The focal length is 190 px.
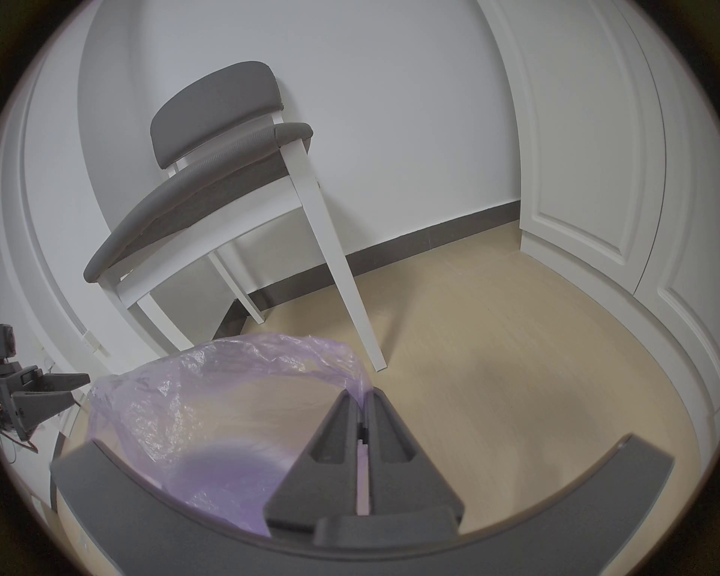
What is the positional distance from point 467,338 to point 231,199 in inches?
19.03

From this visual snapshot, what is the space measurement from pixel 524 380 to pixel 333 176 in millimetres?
699

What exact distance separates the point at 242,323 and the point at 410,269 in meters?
0.679

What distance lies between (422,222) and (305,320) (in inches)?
21.19

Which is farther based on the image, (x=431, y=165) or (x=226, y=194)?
(x=431, y=165)

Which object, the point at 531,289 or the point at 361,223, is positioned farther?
the point at 361,223

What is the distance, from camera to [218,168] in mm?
140

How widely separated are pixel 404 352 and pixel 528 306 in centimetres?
33.6

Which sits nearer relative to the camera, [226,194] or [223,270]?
[226,194]

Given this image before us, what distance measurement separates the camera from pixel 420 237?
699 millimetres

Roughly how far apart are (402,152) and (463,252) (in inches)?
15.83

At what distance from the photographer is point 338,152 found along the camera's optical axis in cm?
50.2

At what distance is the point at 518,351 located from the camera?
317mm

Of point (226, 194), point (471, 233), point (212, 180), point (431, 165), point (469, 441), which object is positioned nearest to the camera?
point (212, 180)

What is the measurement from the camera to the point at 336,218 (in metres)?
0.619

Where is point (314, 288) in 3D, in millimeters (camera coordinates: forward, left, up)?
(724, 170, 2)

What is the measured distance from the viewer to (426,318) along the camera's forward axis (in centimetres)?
47.5

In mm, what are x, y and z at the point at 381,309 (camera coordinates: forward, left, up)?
(550, -61, -61)

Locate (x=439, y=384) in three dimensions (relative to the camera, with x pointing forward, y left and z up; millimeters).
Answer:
(331, -152, -183)

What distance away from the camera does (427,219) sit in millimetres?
669

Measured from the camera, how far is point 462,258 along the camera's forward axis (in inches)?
24.57

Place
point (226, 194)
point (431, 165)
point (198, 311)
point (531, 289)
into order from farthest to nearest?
point (431, 165) > point (198, 311) > point (531, 289) > point (226, 194)

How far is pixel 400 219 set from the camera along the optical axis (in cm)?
65.4
